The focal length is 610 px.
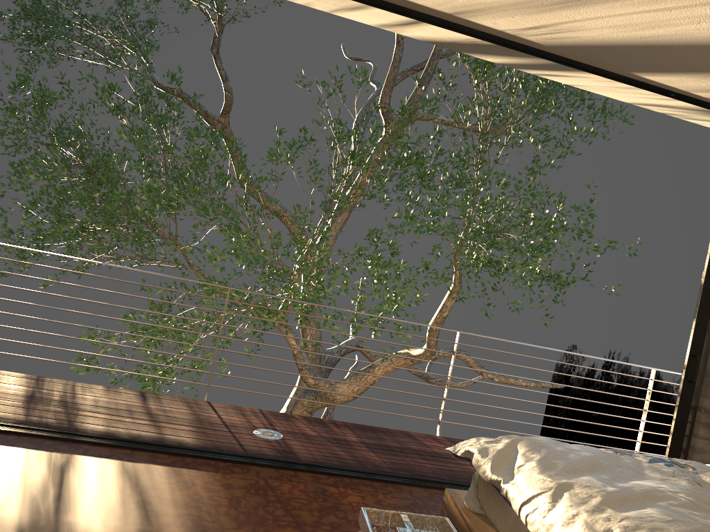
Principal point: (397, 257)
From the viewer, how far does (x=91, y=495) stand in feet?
8.05

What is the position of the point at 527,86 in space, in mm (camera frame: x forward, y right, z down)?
(7689, 1635, -2143)

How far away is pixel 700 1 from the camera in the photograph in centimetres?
213

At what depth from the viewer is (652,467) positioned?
2396 mm

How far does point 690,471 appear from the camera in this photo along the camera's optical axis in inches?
97.8

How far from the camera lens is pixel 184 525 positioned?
238 centimetres

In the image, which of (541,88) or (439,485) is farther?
(541,88)

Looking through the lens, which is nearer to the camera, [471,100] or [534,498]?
[534,498]

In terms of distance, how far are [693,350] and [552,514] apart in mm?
2184

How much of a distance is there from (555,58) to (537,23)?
62 centimetres

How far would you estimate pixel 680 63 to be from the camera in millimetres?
2959

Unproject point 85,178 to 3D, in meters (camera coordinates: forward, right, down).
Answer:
(9.08, -4.63, -1.16)

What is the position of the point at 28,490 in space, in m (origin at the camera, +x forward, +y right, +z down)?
(2.39, -1.44, 0.91)

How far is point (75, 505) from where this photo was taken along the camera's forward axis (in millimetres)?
2351

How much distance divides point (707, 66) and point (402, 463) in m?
2.67

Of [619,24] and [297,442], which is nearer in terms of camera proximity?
[619,24]

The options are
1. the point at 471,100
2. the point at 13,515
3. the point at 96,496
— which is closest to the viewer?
the point at 13,515

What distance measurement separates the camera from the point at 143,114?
30.4ft

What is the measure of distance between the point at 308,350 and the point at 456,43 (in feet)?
30.3

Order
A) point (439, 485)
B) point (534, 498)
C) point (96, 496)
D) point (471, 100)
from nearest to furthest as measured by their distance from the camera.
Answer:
1. point (534, 498)
2. point (96, 496)
3. point (439, 485)
4. point (471, 100)

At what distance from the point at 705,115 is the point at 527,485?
10.1ft

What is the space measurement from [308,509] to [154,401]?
5.08 feet

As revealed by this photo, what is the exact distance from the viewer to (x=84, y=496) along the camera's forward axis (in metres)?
2.44
